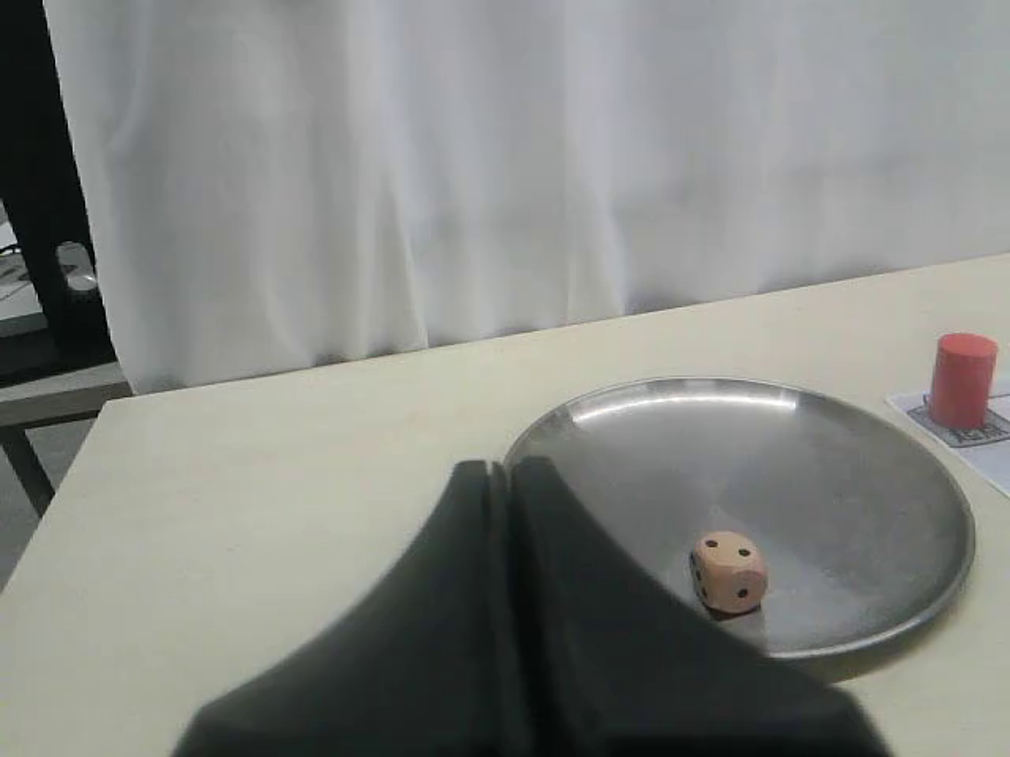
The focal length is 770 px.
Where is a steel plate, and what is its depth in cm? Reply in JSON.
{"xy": [857, 519], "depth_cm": 42.8}
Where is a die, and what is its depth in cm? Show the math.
Location: (728, 563)
Endpoints: (693, 581), (765, 563)
Apparent size = sqrt((765 - 693)^2 + (581 - 563)^2) = 74 px
Actual size: about 3.6 cm
Distance from the camera = focal length * actual size / apparent size = 770 * 3.6 / 74 = 37.5 cm
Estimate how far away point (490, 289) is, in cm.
69.4
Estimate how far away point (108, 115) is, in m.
0.575
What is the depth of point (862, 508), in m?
0.435
